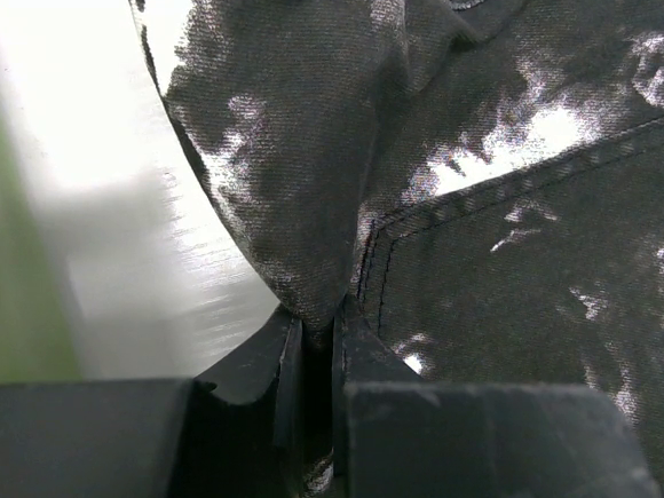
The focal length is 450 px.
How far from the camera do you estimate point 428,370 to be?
0.493 feet

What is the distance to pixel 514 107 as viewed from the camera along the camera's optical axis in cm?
14.4

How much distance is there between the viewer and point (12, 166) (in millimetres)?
152

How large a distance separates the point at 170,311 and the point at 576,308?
14.5 centimetres

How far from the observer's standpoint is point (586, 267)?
152 mm

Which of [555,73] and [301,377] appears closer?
[301,377]

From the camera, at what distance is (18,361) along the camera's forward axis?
0.152 meters

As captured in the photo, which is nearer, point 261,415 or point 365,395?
point 365,395

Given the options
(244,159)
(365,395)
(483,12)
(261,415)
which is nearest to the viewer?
(365,395)

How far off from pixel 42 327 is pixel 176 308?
0.045m

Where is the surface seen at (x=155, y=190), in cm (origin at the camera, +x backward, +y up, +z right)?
(-16.0, 2.1, -6.3)

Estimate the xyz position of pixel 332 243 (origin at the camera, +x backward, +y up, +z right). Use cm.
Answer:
(-11.7, 0.1, 0.0)

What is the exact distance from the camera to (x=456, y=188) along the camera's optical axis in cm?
14.6

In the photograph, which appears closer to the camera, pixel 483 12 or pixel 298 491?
pixel 298 491

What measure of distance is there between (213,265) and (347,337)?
7.9cm

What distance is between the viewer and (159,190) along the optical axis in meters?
0.161

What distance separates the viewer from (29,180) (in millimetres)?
153

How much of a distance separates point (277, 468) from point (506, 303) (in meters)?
0.105

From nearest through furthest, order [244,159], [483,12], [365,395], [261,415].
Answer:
[365,395] → [261,415] → [244,159] → [483,12]

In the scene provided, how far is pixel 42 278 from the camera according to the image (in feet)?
0.514

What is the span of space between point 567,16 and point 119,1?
14.8cm

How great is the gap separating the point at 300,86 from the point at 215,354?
0.108 m

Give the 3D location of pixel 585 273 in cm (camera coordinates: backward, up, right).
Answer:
(-15.2, -0.8, 8.8)
